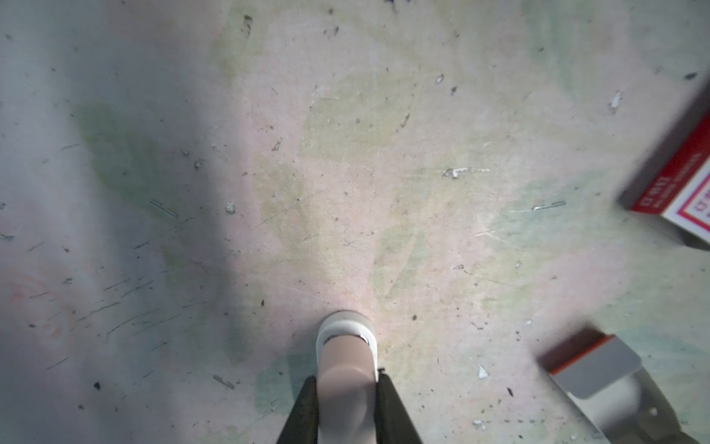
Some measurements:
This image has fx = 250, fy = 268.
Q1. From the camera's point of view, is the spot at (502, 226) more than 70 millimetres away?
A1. yep

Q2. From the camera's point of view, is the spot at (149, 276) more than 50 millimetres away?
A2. yep

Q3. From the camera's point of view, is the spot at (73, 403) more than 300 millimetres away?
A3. nope

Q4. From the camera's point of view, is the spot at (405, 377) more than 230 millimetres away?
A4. nope

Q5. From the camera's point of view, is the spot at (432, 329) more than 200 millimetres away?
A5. nope

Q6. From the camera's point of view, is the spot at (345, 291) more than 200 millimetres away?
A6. nope

